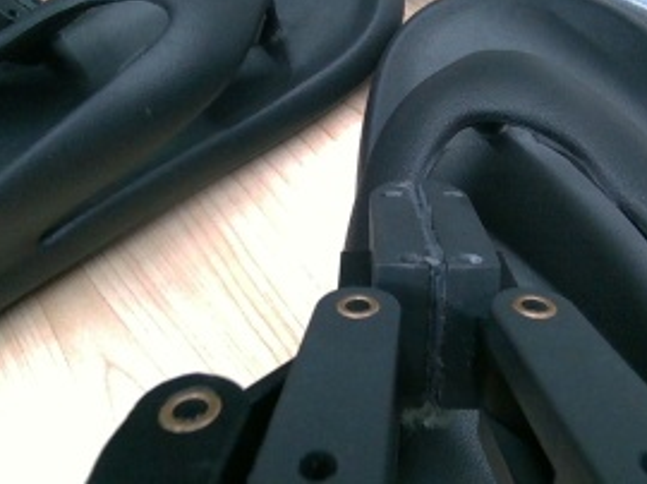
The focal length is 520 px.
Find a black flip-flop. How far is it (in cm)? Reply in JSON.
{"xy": [53, 132], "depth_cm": 15.7}
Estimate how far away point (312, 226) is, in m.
0.185
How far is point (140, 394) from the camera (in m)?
0.169
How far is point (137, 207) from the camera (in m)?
0.184
